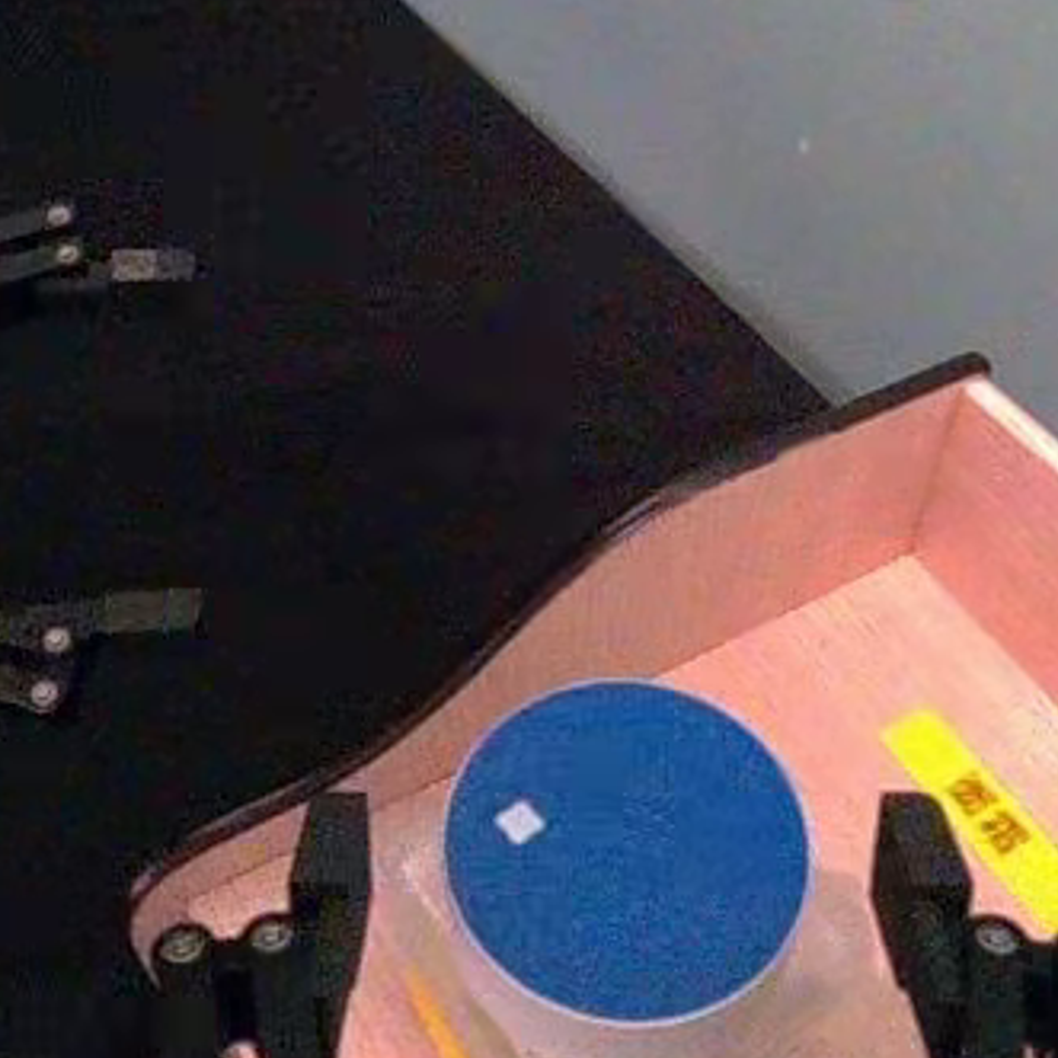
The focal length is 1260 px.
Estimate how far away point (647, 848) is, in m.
0.18
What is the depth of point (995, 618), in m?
0.27
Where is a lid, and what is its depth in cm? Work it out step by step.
Pixel: (621, 848)
Endpoints: (452, 793), (801, 910)
Size in pixels = sqrt((801 - 452)^2 + (910 - 793)^2) = 368 px
Actual size: about 5.2 cm
Depth = focal length * actual size / size in pixels = 1260 * 5.2 / 368 = 17.8 cm
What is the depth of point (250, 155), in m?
0.55
